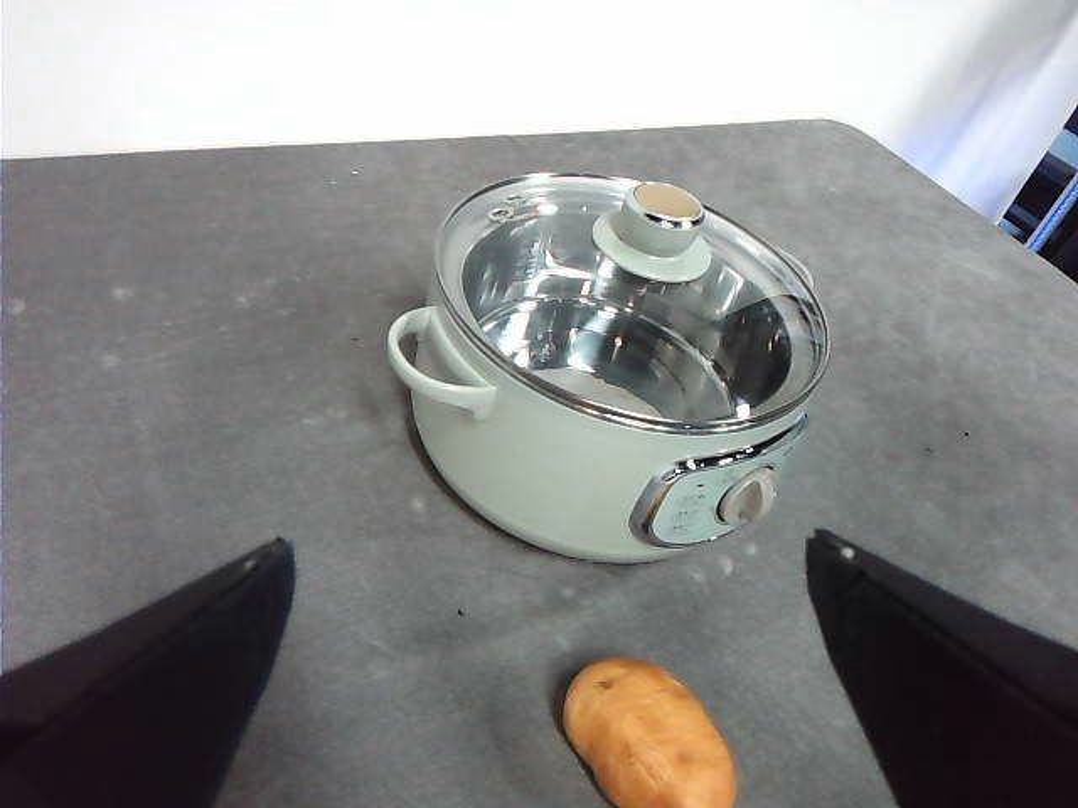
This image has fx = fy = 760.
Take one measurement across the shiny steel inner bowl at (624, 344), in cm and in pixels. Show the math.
Physical span ≈ 20.9 cm
Opposite edges: (464, 268), (807, 388)
Apparent span = √((807 - 464)² + (388 - 268)²) = 363 px
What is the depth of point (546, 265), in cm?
52.0
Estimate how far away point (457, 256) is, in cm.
44.0
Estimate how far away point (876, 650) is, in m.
0.110
